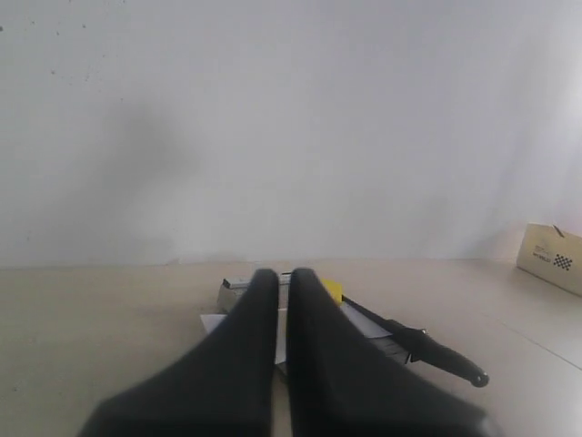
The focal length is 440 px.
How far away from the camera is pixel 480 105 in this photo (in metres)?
1.089

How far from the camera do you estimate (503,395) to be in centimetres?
63.5

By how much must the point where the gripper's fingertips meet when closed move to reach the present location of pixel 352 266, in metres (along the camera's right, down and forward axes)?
(0.153, 0.123, 0.866)

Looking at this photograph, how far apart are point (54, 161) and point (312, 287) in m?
0.597

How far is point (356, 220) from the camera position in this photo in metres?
0.999

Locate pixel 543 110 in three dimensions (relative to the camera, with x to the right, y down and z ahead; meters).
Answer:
(0.737, -0.251, 1.261)

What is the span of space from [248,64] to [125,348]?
45.3cm

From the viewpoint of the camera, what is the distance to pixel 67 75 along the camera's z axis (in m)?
0.574

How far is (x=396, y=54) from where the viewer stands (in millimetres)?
875

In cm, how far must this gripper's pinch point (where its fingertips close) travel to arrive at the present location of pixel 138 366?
44.2

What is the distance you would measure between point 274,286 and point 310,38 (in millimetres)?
715

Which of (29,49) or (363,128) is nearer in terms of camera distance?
(29,49)

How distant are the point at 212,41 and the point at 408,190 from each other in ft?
2.006

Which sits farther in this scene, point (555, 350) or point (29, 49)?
point (555, 350)

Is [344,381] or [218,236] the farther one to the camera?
[218,236]

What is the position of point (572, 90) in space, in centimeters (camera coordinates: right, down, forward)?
(85.3, -32.1, 131.2)

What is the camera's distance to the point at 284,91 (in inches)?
30.03

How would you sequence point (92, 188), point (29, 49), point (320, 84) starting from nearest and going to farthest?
point (29, 49), point (92, 188), point (320, 84)

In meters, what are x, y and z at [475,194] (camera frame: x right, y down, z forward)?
(0.529, -0.013, 1.225)

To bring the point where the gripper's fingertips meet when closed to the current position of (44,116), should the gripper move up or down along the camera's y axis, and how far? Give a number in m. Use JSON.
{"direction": "up", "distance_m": 0.135}

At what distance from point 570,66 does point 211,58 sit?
110.6 cm

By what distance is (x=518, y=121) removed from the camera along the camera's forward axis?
121.3cm

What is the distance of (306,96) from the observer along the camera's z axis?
2.600 ft

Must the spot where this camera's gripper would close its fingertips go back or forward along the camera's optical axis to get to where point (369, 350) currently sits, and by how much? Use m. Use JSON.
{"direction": "back", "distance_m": 0.044}

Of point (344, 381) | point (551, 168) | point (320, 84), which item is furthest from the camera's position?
point (551, 168)

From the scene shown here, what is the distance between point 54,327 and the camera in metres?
0.528

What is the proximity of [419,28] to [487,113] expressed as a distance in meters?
0.359
